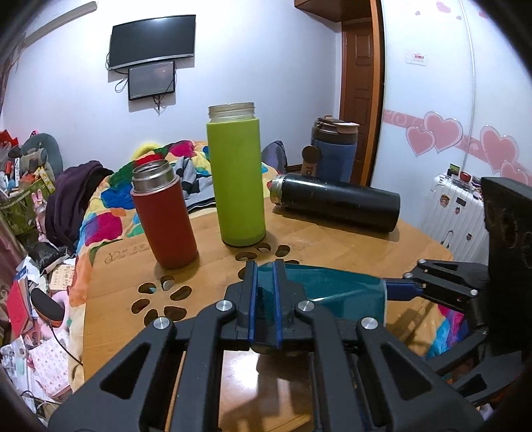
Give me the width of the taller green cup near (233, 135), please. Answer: 5.9 cm
